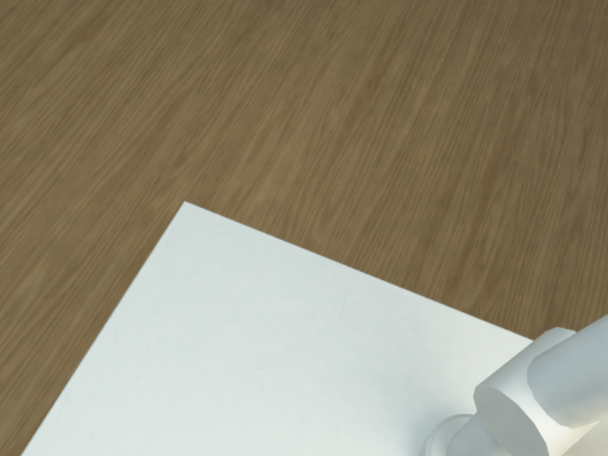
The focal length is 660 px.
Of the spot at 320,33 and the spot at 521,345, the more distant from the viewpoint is the spot at 320,33.
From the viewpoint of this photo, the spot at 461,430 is 483 mm away.
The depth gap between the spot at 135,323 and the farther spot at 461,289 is 1026 mm.
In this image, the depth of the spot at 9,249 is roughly 1626 mm.
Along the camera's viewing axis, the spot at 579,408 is 319 mm out.
